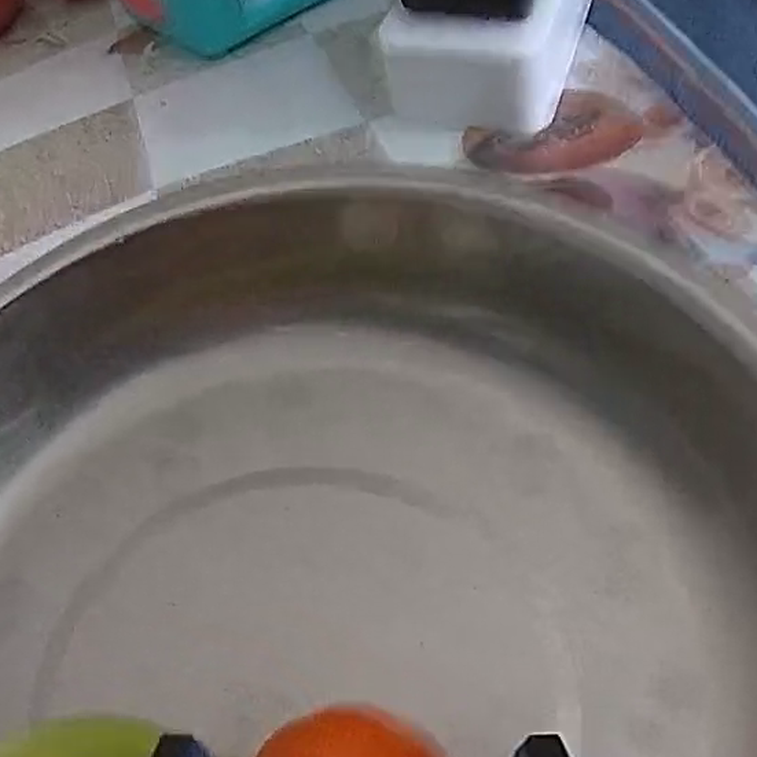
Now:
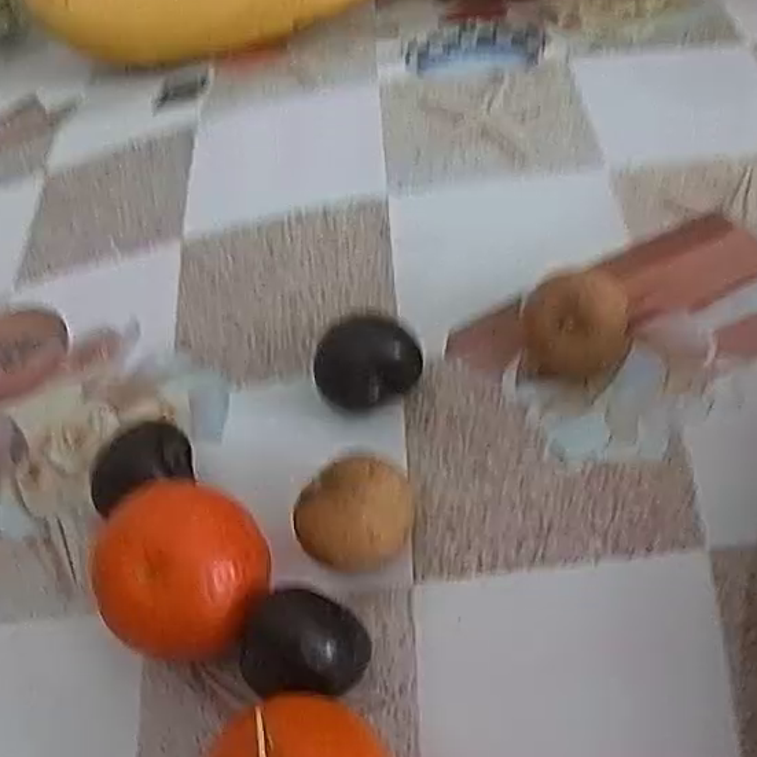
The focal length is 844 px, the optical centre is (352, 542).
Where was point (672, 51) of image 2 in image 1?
out of view
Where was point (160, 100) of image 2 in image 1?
out of view
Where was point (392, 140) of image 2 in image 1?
out of view
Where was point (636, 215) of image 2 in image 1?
out of view
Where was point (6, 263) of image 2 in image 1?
out of view
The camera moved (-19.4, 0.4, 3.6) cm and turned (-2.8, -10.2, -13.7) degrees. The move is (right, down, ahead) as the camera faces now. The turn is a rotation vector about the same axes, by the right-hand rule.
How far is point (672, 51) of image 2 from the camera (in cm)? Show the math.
Same point in image 1: out of view, so can't triangulate
Depth ~ 24.0 cm
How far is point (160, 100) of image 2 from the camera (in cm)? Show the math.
Same point in image 1: out of view, so can't triangulate
Depth ~ 29.4 cm
